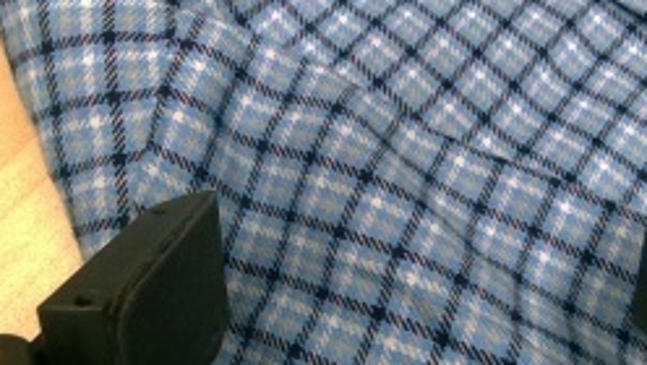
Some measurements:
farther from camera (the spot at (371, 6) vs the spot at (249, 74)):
spot at (371, 6)
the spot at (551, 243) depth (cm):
10.1
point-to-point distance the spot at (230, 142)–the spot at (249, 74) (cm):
1.3
